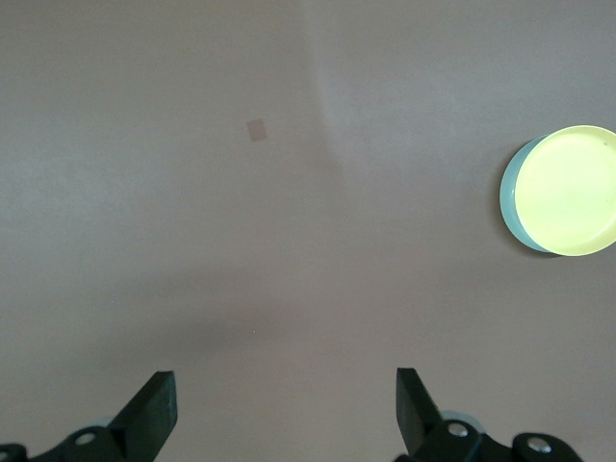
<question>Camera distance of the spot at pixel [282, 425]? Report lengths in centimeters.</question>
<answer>Roughly 60.2 centimeters.</answer>
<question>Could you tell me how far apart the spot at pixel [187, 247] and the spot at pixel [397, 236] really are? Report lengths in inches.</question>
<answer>They're about 12.5 inches apart.</answer>
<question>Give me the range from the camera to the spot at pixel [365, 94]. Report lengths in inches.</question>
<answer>The depth is 21.3 inches.</answer>
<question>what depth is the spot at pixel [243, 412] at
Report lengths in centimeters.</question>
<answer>Estimated at 59.8 centimeters.</answer>
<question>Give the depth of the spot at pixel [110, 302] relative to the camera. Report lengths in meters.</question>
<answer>That's 0.573 meters.</answer>
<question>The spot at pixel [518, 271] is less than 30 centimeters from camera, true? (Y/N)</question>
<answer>N</answer>
